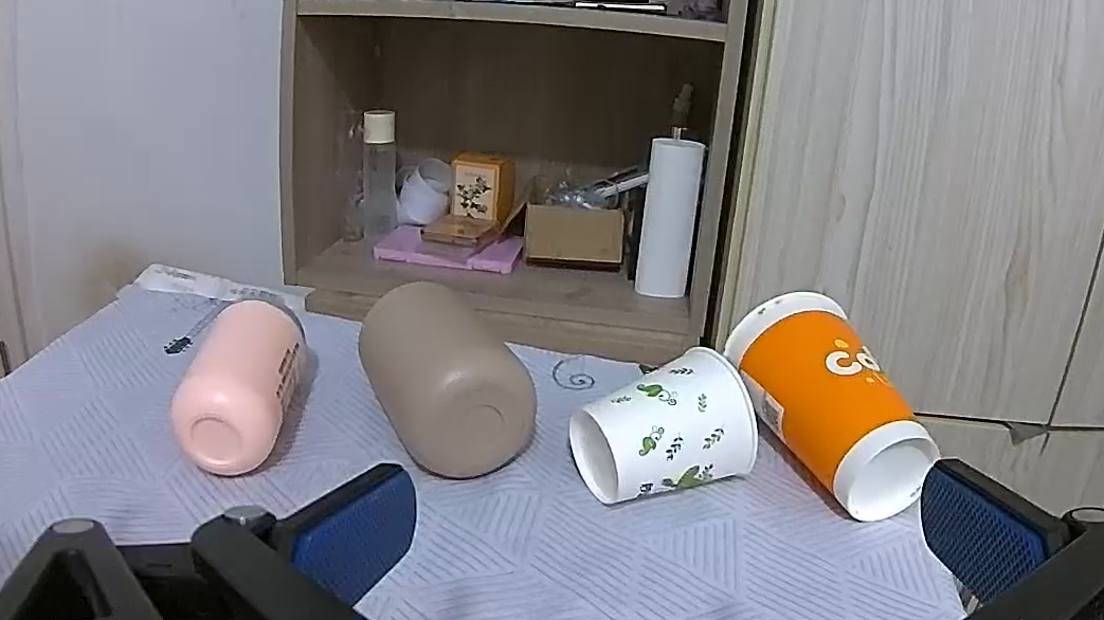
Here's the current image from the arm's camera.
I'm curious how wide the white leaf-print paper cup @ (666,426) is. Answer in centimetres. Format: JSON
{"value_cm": 6.2}
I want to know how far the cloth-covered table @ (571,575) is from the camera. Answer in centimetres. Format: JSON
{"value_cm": 34.2}
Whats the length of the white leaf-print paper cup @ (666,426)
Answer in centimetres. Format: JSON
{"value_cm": 9.9}
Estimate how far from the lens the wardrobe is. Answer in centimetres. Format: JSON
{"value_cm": 67.0}
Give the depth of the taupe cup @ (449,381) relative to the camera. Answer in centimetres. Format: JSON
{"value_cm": 36.8}
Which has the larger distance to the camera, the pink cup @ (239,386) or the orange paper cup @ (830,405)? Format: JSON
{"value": "orange paper cup"}
